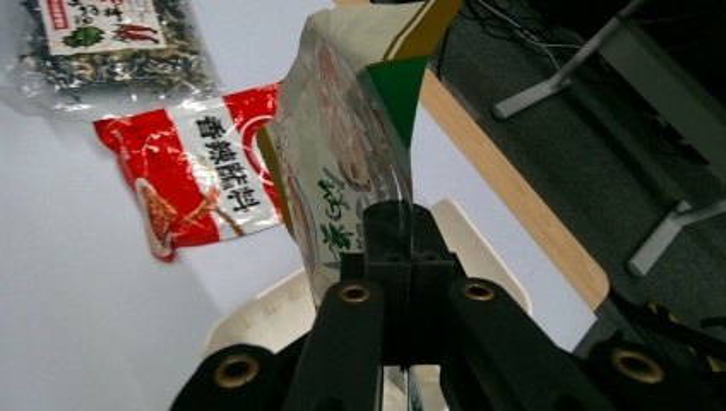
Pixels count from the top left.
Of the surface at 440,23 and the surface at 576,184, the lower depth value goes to the surface at 440,23.
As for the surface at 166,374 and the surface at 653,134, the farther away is the surface at 653,134.
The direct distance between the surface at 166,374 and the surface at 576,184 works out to 60.9 inches.
